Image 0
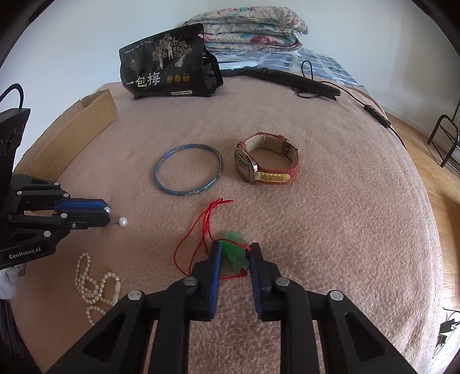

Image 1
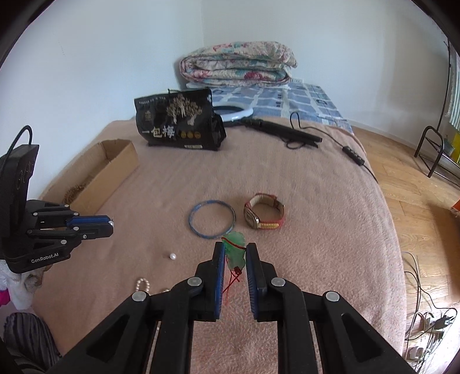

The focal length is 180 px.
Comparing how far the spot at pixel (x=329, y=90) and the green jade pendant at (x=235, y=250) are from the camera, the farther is the spot at pixel (x=329, y=90).
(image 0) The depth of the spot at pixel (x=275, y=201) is 14.4 cm.
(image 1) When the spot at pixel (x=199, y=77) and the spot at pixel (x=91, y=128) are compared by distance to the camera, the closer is the spot at pixel (x=91, y=128).
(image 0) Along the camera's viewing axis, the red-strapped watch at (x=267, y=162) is 17.2 cm out.
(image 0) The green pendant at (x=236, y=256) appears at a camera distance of 11.6 cm.
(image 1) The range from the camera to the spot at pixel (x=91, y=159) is 38.9 cm.
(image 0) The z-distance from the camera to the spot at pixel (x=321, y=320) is 5.5 cm.
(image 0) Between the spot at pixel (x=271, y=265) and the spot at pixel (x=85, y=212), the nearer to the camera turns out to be the spot at pixel (x=271, y=265).
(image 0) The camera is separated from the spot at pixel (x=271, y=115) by 23.7 cm.
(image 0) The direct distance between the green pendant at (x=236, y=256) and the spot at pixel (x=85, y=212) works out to 13.8 cm.
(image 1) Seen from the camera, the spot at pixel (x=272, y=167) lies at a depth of 34.9 cm.
